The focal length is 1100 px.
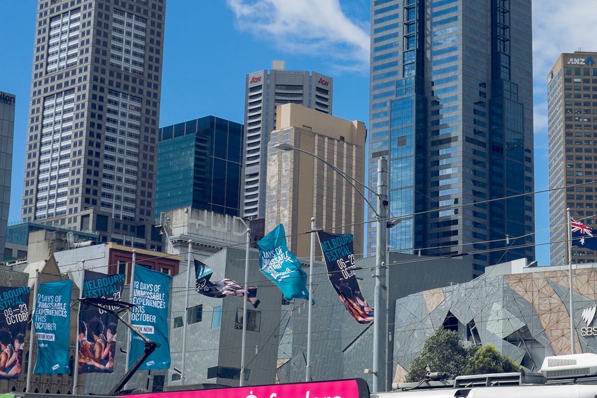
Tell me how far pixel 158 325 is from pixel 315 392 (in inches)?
1199

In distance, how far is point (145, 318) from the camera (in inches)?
1945

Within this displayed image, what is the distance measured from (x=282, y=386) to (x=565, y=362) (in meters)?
5.31

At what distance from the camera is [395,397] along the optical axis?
19.5m

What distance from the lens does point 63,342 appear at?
175 ft

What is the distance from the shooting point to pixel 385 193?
2763cm

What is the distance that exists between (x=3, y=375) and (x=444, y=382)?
134 feet

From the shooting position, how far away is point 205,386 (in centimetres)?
2652

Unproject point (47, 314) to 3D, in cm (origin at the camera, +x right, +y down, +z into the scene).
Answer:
(-1187, 546, 5341)

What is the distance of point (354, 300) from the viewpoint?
45441mm

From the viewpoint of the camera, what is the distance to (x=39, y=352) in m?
54.0

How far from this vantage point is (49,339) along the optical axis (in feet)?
174

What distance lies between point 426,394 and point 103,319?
39710 mm

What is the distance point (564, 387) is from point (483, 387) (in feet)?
4.86

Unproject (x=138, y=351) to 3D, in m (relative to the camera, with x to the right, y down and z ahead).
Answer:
(-8.35, 7.99, 58.89)

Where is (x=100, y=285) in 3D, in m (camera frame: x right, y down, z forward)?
(-9.47, 4.13, 53.99)

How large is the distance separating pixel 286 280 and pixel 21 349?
1670 centimetres

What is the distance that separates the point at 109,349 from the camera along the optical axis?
2229 inches
